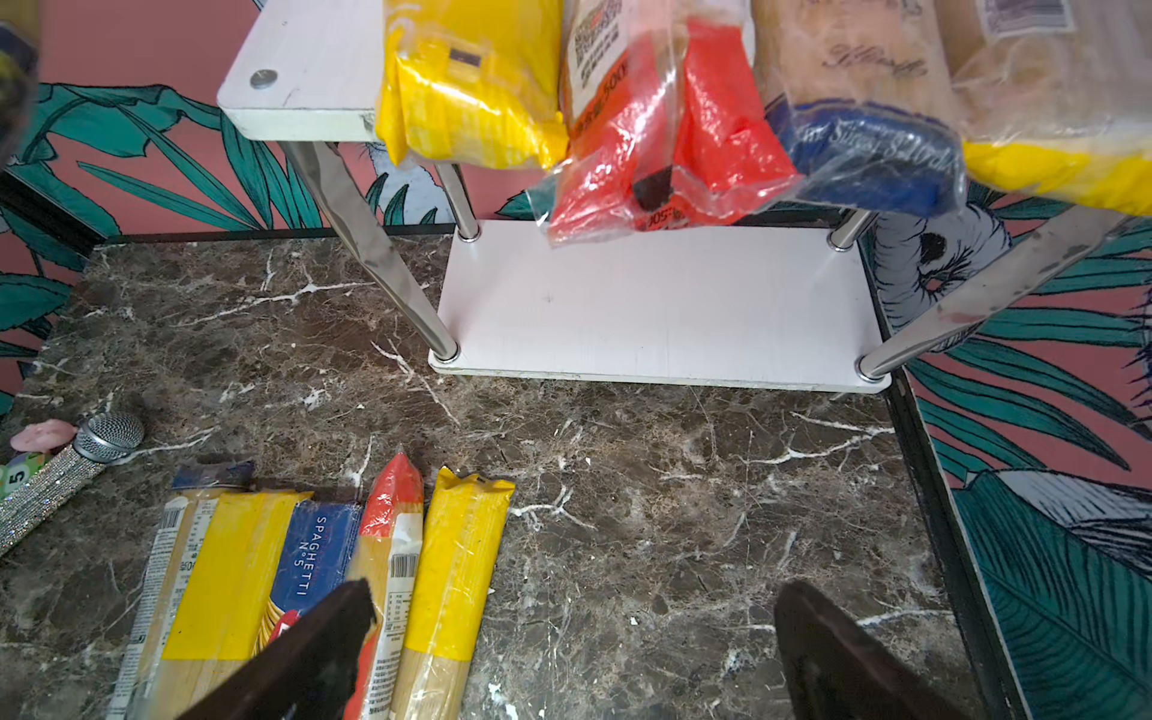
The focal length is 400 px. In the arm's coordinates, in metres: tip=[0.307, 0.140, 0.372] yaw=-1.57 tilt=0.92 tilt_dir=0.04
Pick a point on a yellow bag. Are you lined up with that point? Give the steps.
Yellow bag: pixel (470, 106)
Going straight down, the gripper lands at: (588, 588)
Offset right in the picture ≈ -0.030 m
Offset up in the picture ≈ 0.138 m
Picture right, in the arm's axes = (cos(yaw), sin(yaw)) = (cos(-1.57), sin(-1.57)) = (0.001, -1.000)
Picture up, in the arm's axes = (-sin(yaw), cos(yaw)) = (1.000, 0.001)
Move = offset right * picture right + offset up * picture up = -0.030 * (0.001, -1.000) + 0.138 * (1.000, 0.001) = (0.138, 0.030) m
Goal = tip + move = (0.307, 0.140) + (0.138, 0.030) = (0.445, 0.170) m
Distance to move = sqrt(0.138^2 + 0.030^2) = 0.141 m
Lined up (within 0.02 m)? 0.141 >= 0.02, so no
